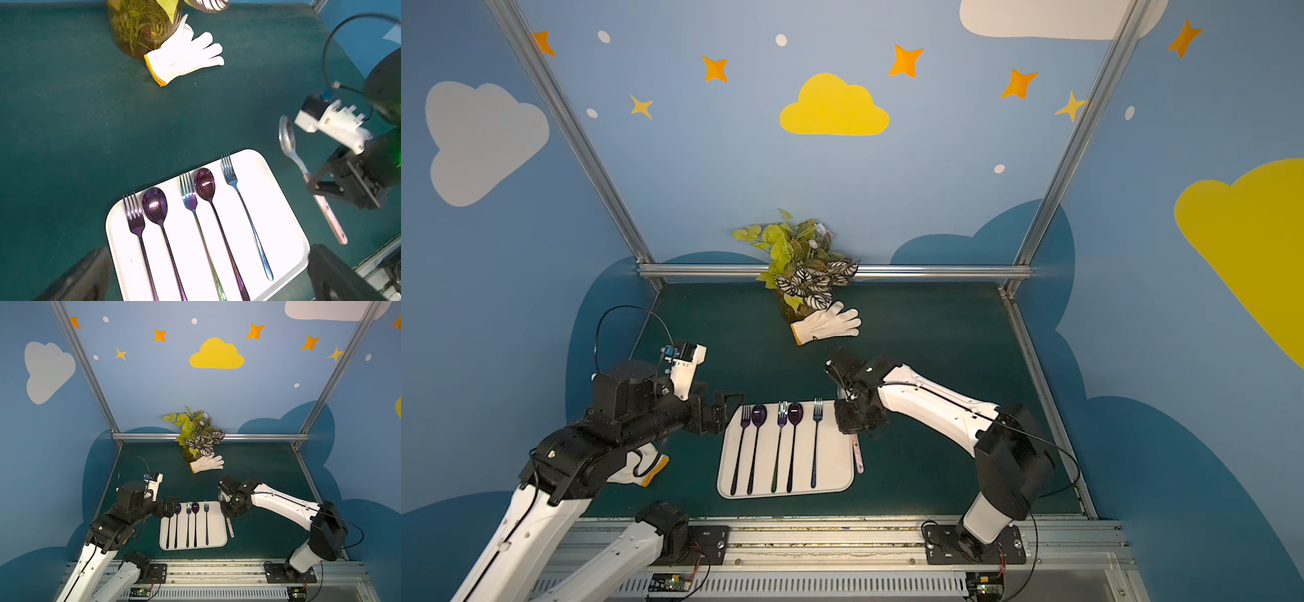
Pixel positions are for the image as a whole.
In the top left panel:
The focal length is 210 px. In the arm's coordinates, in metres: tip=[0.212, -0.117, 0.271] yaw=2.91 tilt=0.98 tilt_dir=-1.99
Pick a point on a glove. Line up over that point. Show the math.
Glove: pixel (184, 56)
Going straight down, the gripper lands at: (163, 247)
Gap right in the image ≈ 0.006 m
Gap up in the image ≈ 0.351 m
Image right, in the arm's axes = (cos(yaw), sin(yaw)) = (cos(2.91), sin(2.91)) = (-0.973, 0.230)
Image up, in the arm's axes = (-sin(yaw), cos(yaw)) = (-0.230, -0.973)
Move = gap right × image right + gap up × image up = 0.006 × (-0.973, 0.230) + 0.351 × (-0.230, -0.973) = (-0.087, -0.340) m
Goal = tip + move = (0.212, -0.117) + (-0.087, -0.340) = (0.125, -0.457) m
Length of the move = √((-0.087)² + (-0.340)²) = 0.351 m
Lined up before the move (within 0.02 m)? 0.351 ≥ 0.02, so no
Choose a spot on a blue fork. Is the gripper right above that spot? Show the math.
Blue fork: pixel (229, 175)
Going straight down, the gripper lands at: (163, 247)
Gap right in the image ≈ 0.112 m
Gap up in the image ≈ 0.114 m
Image right, in the arm's axes = (cos(yaw), sin(yaw)) = (cos(2.91), sin(2.91)) = (-0.973, 0.230)
Image up, in the arm's axes = (-sin(yaw), cos(yaw)) = (-0.230, -0.973)
Move = gap right × image right + gap up × image up = 0.112 × (-0.973, 0.230) + 0.114 × (-0.230, -0.973) = (-0.135, -0.085) m
Goal = tip + move = (0.212, -0.117) + (-0.135, -0.085) = (0.077, -0.202) m
Length of the move = √((-0.135)² + (-0.085)²) = 0.160 m
Lined up (within 0.02 m)? 0.160 ≥ 0.02, so no
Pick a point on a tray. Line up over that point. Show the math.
Tray: pixel (278, 220)
Going straight down, the gripper lands at: (163, 247)
Gap right in the image ≈ 0.208 m
Gap up in the image ≈ 0.042 m
Image right, in the arm's axes = (cos(yaw), sin(yaw)) = (cos(2.91), sin(2.91)) = (-0.973, 0.230)
Image up, in the arm's axes = (-sin(yaw), cos(yaw)) = (-0.230, -0.973)
Move = gap right × image right + gap up × image up = 0.208 × (-0.973, 0.230) + 0.042 × (-0.230, -0.973) = (-0.212, 0.007) m
Goal = tip + move = (0.212, -0.117) + (-0.212, 0.007) = (0.000, -0.110) m
Length of the move = √((-0.212)² + 0.007²) = 0.212 m
Lined up before the move (within 0.02 m)? 0.212 ≥ 0.02, so no
